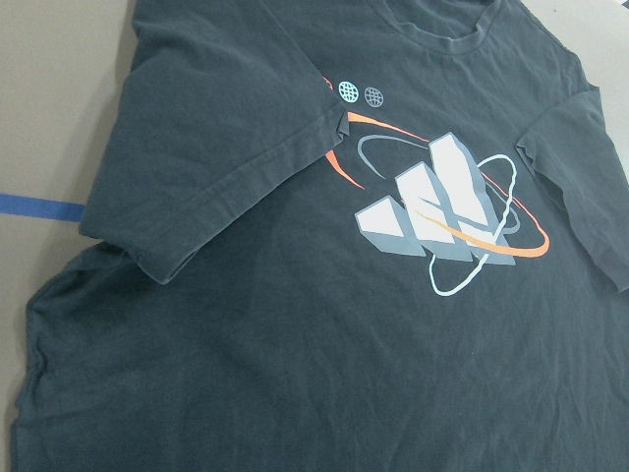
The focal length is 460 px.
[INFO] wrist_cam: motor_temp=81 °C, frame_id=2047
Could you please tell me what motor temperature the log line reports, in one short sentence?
The log line reports a motor temperature of 81 °C.
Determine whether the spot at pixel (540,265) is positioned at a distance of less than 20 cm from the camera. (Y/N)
N
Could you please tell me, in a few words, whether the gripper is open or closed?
Can't tell; no gripper is visible.
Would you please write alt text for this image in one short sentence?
A dark short-sleeved T-shirt with a white, grey and orange graphic lies spread out on a flat surface.
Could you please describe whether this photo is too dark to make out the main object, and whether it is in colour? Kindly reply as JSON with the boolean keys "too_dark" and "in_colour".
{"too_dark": false, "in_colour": true}
